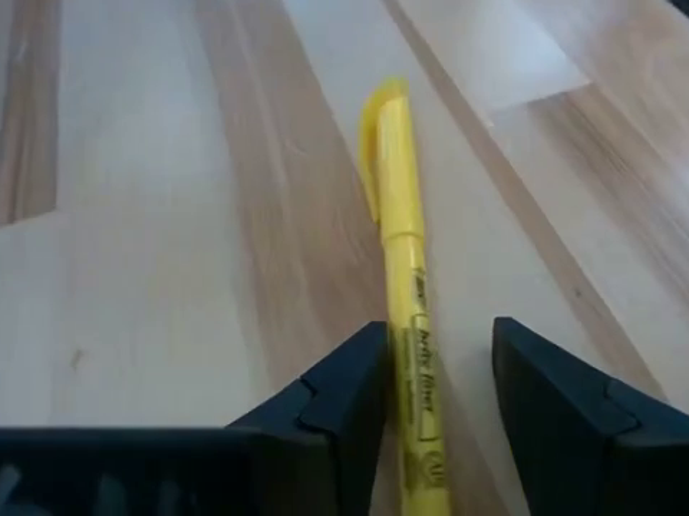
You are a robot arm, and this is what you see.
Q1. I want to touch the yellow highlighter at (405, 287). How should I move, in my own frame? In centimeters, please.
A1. left: 0.9 cm, up: 1.7 cm and back: 0.6 cm

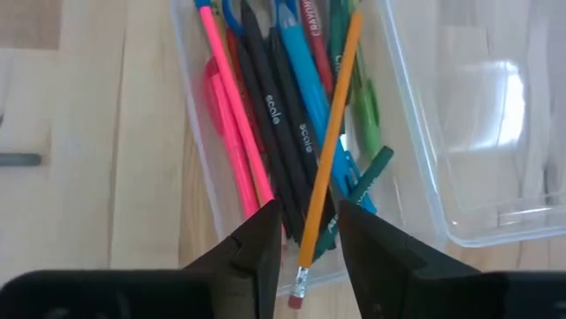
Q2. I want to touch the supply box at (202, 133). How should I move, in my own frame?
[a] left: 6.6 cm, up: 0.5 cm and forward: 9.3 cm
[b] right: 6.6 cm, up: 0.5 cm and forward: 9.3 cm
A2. a

